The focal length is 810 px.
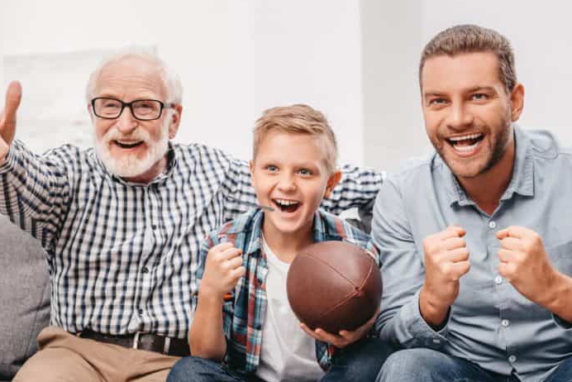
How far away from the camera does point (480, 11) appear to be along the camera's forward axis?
5072mm

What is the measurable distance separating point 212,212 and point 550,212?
89 cm

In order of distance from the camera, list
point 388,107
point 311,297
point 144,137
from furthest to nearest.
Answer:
point 388,107 > point 144,137 > point 311,297

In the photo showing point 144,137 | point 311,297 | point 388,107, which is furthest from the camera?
point 388,107

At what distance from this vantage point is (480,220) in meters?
1.89

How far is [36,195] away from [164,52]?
2.69m

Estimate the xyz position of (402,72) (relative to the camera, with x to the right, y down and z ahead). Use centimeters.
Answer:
(69, -70, 473)

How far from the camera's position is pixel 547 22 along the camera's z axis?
4.97 metres

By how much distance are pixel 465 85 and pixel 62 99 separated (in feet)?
11.1

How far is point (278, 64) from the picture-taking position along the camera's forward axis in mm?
4222

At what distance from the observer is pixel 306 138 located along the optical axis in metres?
1.94

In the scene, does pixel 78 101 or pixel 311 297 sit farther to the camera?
pixel 78 101

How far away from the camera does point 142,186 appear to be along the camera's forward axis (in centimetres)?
222

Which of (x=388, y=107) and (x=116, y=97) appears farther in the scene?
(x=388, y=107)

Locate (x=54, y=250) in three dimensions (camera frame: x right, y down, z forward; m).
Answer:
(-0.62, 0.16, 2.19)

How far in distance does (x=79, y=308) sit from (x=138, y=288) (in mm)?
162

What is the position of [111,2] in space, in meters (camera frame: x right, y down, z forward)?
(-1.02, -1.09, 4.71)

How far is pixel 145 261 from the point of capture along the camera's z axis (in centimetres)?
214

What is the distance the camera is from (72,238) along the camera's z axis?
7.07ft

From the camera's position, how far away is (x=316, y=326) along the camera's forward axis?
1728mm

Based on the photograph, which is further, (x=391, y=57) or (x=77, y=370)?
(x=391, y=57)

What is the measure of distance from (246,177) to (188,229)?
24 cm

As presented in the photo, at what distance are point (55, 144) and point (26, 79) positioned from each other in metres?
0.46
